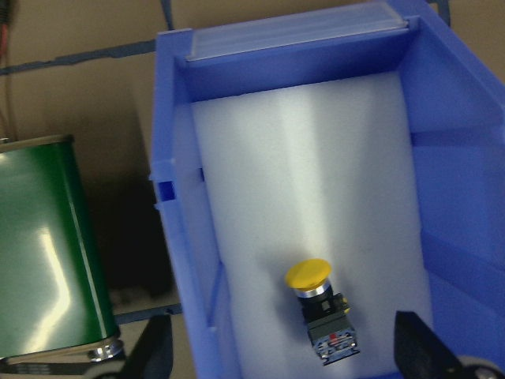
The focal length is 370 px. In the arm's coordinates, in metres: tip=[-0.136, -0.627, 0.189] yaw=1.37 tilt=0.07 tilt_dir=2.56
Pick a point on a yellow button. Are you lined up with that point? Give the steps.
Yellow button: pixel (308, 274)
Spot straight below the gripper: (264, 249)
Offset right in the image ≈ 0.033 m
Offset up in the image ≈ -0.015 m
Image right, in the arm's axes = (cos(yaw), sin(yaw)) = (cos(1.37), sin(1.37)) = (0.199, 0.980)
Image up, in the arm's axes = (-sin(yaw), cos(yaw)) = (-0.980, 0.199)
Move = offset right * image right + offset up * image up = 0.033 * (0.199, 0.980) + (-0.015) * (-0.980, 0.199) = (0.021, 0.029) m
Goal = tip + move = (-0.136, -0.627) + (0.021, 0.029) = (-0.115, -0.598) m
Length of the move = sqrt(0.021^2 + 0.029^2) = 0.036 m
Lined up (within 0.02 m)? 0.036 >= 0.02, so no
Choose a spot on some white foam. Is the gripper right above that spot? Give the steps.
White foam: pixel (309, 170)
Spot straight below the gripper: (264, 249)
Offset right in the image ≈ 0.038 m
Offset up in the image ≈ 0.067 m
Image right, in the arm's axes = (cos(yaw), sin(yaw)) = (cos(1.37), sin(1.37)) = (0.199, 0.980)
Image up, in the arm's axes = (-sin(yaw), cos(yaw)) = (-0.980, 0.199)
Move = offset right * image right + offset up * image up = 0.038 * (0.199, 0.980) + 0.067 * (-0.980, 0.199) = (-0.058, 0.051) m
Goal = tip + move = (-0.136, -0.627) + (-0.058, 0.051) = (-0.194, -0.576) m
Length of the move = sqrt((-0.058)^2 + 0.051^2) = 0.077 m
Lined up (within 0.02 m)? 0.077 >= 0.02, so no
